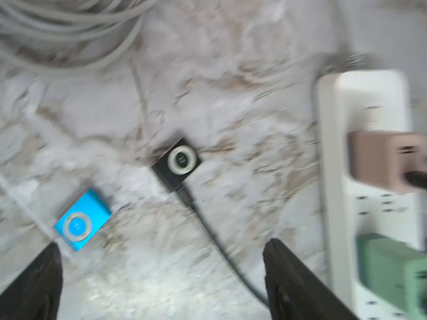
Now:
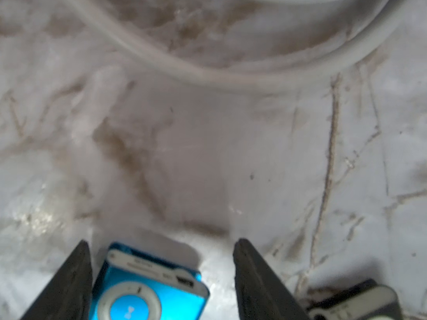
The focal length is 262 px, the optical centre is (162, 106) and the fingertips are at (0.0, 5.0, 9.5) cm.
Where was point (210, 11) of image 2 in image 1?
[70, 50]
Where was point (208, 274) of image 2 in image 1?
[105, 158]
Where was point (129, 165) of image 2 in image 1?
[54, 120]
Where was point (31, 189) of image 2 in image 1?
[15, 143]
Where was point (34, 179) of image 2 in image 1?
[15, 138]
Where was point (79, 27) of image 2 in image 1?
[19, 70]
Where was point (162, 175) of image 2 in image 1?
[70, 119]
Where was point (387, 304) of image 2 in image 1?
[180, 140]
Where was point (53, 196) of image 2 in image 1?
[25, 143]
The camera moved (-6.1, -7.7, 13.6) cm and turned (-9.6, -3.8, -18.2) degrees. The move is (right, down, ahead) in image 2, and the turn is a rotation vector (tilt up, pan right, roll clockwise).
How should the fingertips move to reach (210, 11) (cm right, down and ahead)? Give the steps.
Same point in image 1: (70, 50)
Lens distortion: small
Without the rotation = (70, 50) rotated by (9.6, 3.8, 18.2) degrees = (114, -21)
Parallax in x = 114 - 210 = -96 px
Pixels from centre = 114 - 162 = -48 px
Depth = (focal length * move right - pixels from centre * move ahead) / parallax = (262 * (-6.1) - (-48) * 13.6) / (-96) = (-1598.2 - (-652.8)) / (-96) = -945.4 / (-96) = 9.8 cm
Right of the camera: about 1.8 cm
Down from the camera: about -3.3 cm
From the fingertips = (right, down, depth) - fingertips = (1.8, -3.3, 9.8) - (0.0, 5.0, 9.5) = (1.8, -8.3, 0.3) cm
Would closing now pinch that exact spot? no
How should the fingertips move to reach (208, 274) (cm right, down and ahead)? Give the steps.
Same point in image 1: (105, 158)
Lens distortion: small
Without the rotation = (105, 158) rotated by (9.6, 3.8, 18.2) degrees = (117, 97)
Parallax in y = 97 - 274 = -177 px
Pixels from centre = 97 - 106 = -9 px
Depth = (focal length * move down - pixels from centre * move ahead) / parallax = (262 * (-7.7) - (-9) * 13.6) / (-177) = (-2017.4 - (-122.4)) / (-177) = -1895 / (-177) = 10.7 cm
Right of the camera: about 1.9 cm
Down from the camera: about 6.4 cm
From the fingertips = (right, down, depth) - fingertips = (1.9, 6.4, 10.7) - (0.0, 5.0, 9.5) = (1.9, 1.4, 1.2) cm
Would closing now pinch that exact spot? maybe
